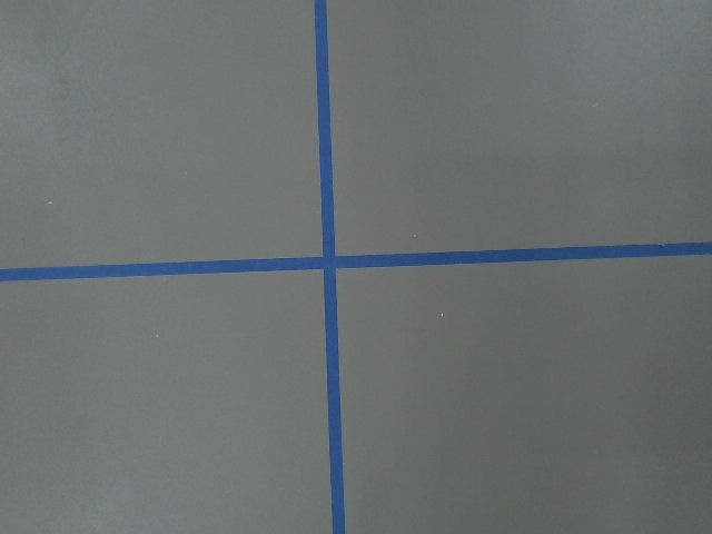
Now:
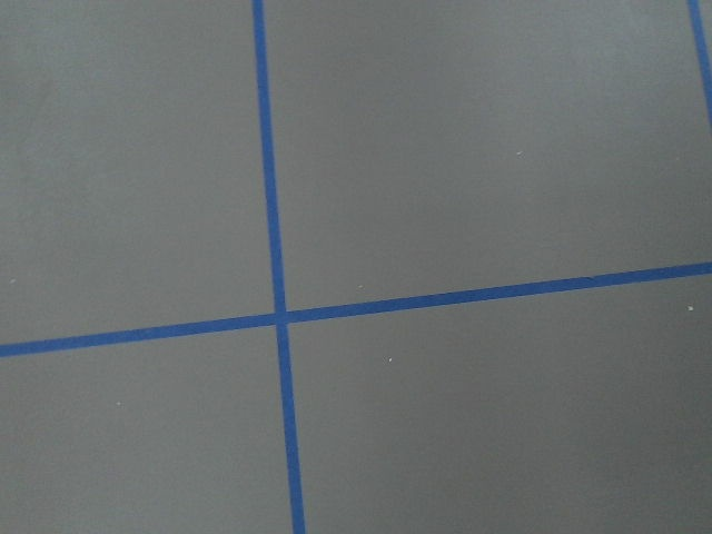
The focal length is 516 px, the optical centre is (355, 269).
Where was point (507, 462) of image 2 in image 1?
[555, 429]
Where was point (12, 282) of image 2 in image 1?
[49, 203]
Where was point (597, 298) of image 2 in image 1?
[665, 267]
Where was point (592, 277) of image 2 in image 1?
[662, 244]
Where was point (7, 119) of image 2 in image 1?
[48, 28]
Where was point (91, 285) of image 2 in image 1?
[132, 213]
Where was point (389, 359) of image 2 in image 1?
[440, 314]
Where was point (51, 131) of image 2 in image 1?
[95, 45]
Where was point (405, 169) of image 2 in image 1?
[472, 113]
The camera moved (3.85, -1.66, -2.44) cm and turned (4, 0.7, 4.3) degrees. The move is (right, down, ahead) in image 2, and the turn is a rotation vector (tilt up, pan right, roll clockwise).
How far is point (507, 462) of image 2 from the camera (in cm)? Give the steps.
In image 1: (555, 429)
Lens distortion: small
With the camera's turn undone = (555, 429) rotated by (-4, -0.7, -4.3) degrees = (565, 453)
Shift in x = 565 − 507 = 58 px
Pixels from centre = 565 − 355 = 210 px
Depth = (focal length × move right − pixels from centre × move ahead) / shift = (516 × 3.85 − 210 × (-2.44)) / 58 = (1986.6 − (-512.4)) / 58 = 2499 / 58 = 43.1 cm
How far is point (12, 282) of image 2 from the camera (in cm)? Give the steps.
In image 1: (49, 203)
Lens distortion: small
With the camera's turn undone = (49, 203) rotated by (-4, -0.7, -4.3) degrees = (39, 262)
Shift in x = 39 − 12 = 27 px
Pixels from centre = 39 − 355 = -316 px
Depth = (focal length × move right − pixels from centre × move ahead) / shift = (516 × 3.85 − (-316) × (-2.44)) / 27 = (1986.6 − 771.04) / 27 = 1215.56 / 27 = 45.0 cm
